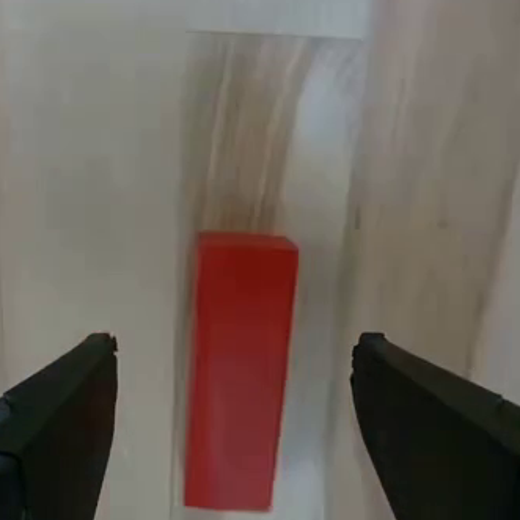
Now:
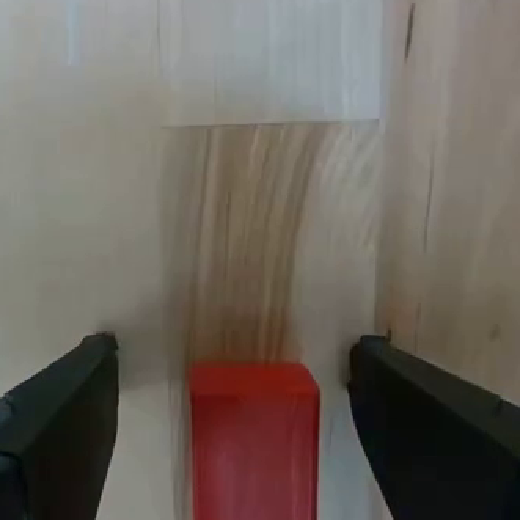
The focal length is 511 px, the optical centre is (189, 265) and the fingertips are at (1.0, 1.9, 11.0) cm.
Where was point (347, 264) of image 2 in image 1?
[330, 156]
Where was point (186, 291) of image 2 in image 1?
[198, 172]
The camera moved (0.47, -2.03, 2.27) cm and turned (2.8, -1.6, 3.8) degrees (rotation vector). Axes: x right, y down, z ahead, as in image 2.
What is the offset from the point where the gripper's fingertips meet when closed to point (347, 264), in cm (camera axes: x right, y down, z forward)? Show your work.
Match in image 1: (330, 156)
Lens distortion: small
Without the rotation = (330, 156) rotated by (-2.8, 1.6, -3.8) degrees = (337, 172)
Shift in y = 172 − 264 = -92 px
Pixels from centre = 172 − 265 = -93 px
Depth = (focal length × move down − pixels from centre × move ahead) / shift = (511 × (-2.03) − (-93) × 2.27) / (-92) = (-1037.33 − (-211.11)) / (-92) = -826.22 / (-92) = 9.0 cm
Right of the camera = (x − centre x) × depth / focal length = (347 − 189) × 9.0 / 511 = 2.8 cm
Down from the camera = (y − centre y) × depth / focal length = (264 − 265) × 9.0 / 511 = 0.0 cm
Offset = (right, down, depth) − fingertips = (2.8, 0.0, 9.0) − (1.0, 1.9, 11.0) = (1.8, -1.9, -2.0) cm
If I closed now, would that point be between the fingertips? no
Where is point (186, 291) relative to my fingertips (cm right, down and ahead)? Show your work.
Match in image 1: (198, 172)
Lens distortion: small
Without the rotation = (198, 172) rotated by (-2.8, 1.6, -3.8) degrees = (207, 197)
Shift in y = 197 − 291 = -94 px
Pixels from centre = 197 − 265 = -68 px
Depth = (focal length × move down − pixels from centre × move ahead) / shift = (511 × (-2.03) − (-68) × 2.27) / (-94) = (-1037.33 − (-154.36)) / (-94) = -882.97 / (-94) = 9.4 cm
Right of the camera = (x − centre x) × depth / focal length = (186 − 189) × 9.4 / 511 = -0.1 cm
Down from the camera = (y − centre y) × depth / focal length = (291 − 265) × 9.4 / 511 = 0.5 cm
Offset = (right, down, depth) − fingertips = (-0.1, 0.5, 9.4) − (1.0, 1.9, 11.0) = (-1.1, -1.4, -1.6) cm
If I closed now, would that point be between the fingertips? no
